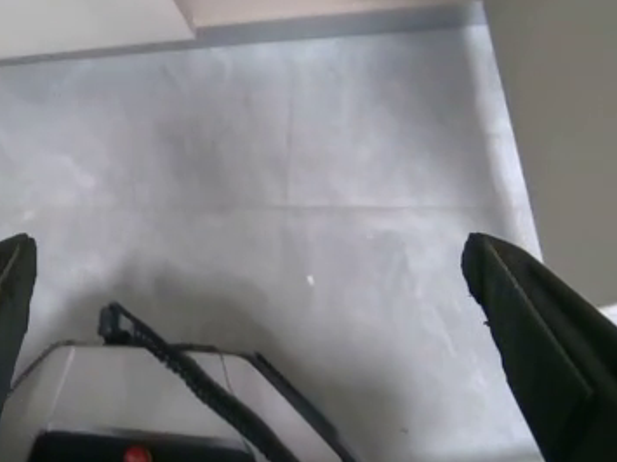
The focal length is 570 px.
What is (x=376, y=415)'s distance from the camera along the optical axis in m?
0.807

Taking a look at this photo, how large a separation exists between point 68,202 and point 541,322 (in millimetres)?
936

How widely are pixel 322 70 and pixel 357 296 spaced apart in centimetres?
35.9

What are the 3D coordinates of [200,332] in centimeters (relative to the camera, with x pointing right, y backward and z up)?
(-16.7, -85.6, -15.7)

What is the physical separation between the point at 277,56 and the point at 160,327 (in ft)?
1.548

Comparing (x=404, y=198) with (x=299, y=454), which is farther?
(x=404, y=198)

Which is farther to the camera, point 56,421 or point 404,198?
point 404,198

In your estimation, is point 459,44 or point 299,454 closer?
point 299,454

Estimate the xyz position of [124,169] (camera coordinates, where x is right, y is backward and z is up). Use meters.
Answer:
(-0.312, -0.931, 0.105)

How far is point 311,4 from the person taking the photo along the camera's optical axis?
747mm

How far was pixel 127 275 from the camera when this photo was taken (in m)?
0.890

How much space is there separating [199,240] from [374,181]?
0.283 m

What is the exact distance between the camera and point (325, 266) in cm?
85.9

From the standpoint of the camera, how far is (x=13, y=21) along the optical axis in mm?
750

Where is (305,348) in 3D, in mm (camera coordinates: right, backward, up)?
(-7, -835, -172)

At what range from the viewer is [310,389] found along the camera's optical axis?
32.30 inches

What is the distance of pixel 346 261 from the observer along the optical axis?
0.858 metres

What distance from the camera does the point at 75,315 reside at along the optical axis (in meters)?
0.885

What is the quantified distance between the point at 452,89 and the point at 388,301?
0.328 meters

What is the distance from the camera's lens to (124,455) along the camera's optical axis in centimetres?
56.7

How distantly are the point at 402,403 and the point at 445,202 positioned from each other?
0.293 meters
